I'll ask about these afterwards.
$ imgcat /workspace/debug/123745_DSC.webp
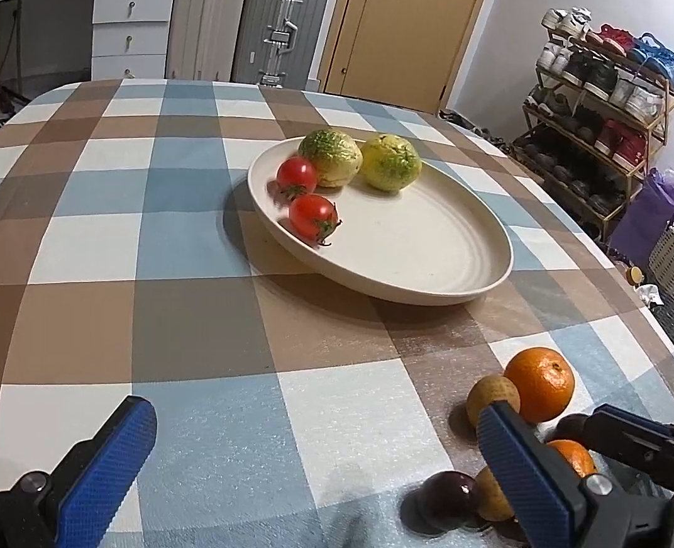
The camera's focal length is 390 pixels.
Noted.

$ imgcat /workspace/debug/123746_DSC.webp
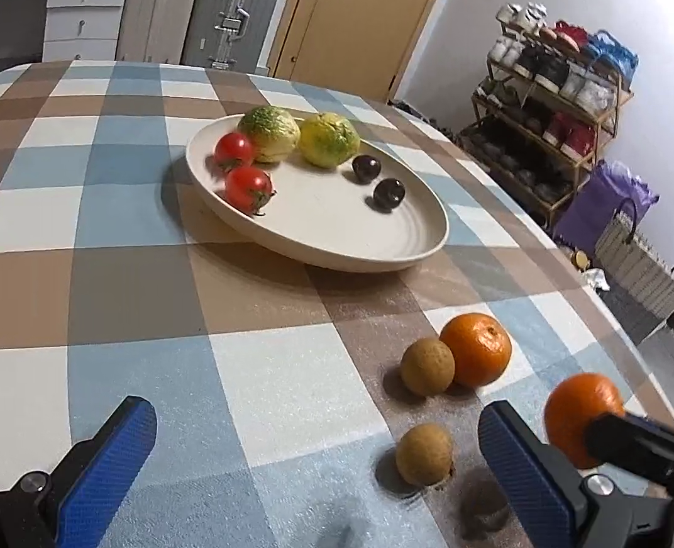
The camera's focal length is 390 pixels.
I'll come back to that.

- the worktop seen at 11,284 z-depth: 141 millimeters.
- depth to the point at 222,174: 266 millimeters.
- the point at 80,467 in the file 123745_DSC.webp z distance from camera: 64 millimeters.
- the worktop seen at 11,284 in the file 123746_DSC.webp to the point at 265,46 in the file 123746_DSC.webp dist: 2306 millimeters.
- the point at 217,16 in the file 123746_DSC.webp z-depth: 1325 millimeters.
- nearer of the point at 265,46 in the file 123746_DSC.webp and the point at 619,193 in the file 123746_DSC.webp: The point at 619,193 in the file 123746_DSC.webp.
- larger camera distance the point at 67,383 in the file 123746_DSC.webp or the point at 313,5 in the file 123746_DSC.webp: The point at 313,5 in the file 123746_DSC.webp.
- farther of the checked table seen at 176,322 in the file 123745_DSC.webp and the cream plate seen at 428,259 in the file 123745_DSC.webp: The cream plate.
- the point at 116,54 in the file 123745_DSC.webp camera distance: 1264 millimeters.
